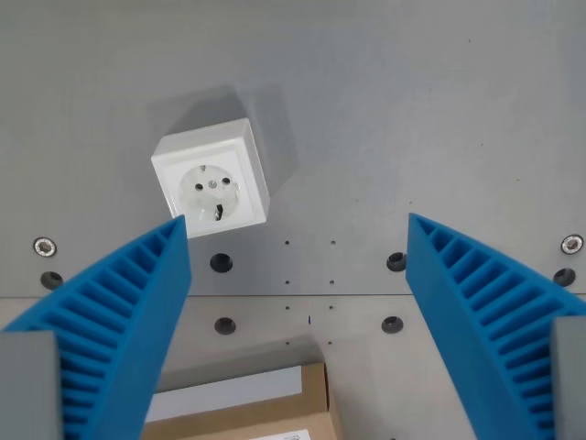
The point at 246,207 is 0.049 m above the table.
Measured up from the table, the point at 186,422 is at 0.048 m.
